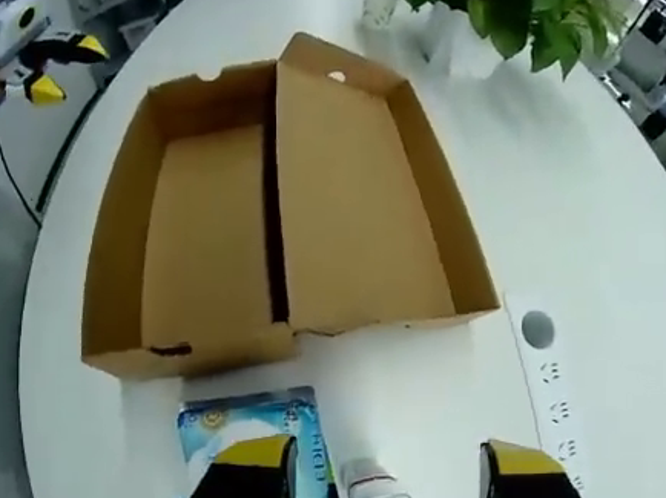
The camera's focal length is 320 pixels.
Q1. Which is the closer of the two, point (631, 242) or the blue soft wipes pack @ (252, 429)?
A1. blue soft wipes pack @ (252, 429)

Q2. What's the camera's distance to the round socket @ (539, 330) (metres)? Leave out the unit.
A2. 0.263

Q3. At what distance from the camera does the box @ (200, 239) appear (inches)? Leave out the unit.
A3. 11.8

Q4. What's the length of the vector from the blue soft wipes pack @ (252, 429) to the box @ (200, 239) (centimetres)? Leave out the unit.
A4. 19.1

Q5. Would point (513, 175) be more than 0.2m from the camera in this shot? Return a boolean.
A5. True

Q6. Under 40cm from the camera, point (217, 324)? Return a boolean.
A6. True

